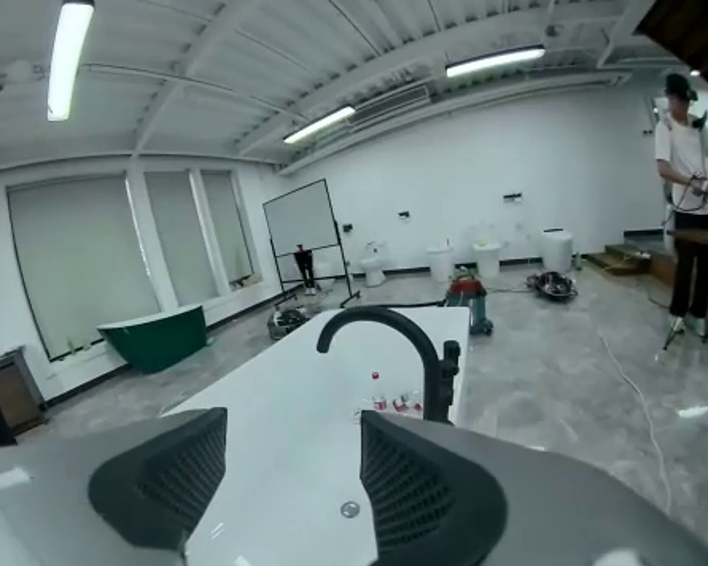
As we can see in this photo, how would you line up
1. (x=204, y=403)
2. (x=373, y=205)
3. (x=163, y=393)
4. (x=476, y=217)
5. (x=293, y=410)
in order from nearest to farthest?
(x=204, y=403)
(x=293, y=410)
(x=163, y=393)
(x=476, y=217)
(x=373, y=205)

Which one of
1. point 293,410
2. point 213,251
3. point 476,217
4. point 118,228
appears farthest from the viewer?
point 476,217

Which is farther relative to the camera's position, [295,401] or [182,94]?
[182,94]

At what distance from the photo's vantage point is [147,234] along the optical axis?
2.49 meters

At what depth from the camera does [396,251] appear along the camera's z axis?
15.386 feet

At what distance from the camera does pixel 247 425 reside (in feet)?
2.46

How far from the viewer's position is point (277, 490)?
690mm

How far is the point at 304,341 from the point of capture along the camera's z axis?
1168 millimetres

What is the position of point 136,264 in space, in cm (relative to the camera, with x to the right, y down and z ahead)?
(-291.6, -29.0, 242.8)

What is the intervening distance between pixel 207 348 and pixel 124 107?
121.05 inches

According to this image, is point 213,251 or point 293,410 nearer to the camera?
point 293,410

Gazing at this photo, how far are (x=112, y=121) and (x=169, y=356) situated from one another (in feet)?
9.59

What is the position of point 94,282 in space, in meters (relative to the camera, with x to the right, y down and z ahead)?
(-3.173, -0.049, 1.916)

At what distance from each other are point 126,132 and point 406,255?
484.6 centimetres

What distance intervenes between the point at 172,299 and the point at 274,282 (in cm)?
210.1

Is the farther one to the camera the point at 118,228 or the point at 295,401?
the point at 118,228

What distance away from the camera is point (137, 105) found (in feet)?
5.29

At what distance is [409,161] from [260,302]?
3.74 meters

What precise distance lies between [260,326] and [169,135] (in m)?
3.12

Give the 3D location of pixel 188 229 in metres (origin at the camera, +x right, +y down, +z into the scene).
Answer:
(-2.548, -0.886, 3.167)

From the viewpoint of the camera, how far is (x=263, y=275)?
439.0 centimetres

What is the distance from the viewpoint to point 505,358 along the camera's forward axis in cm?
159.8

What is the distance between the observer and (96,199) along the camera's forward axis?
1917 mm
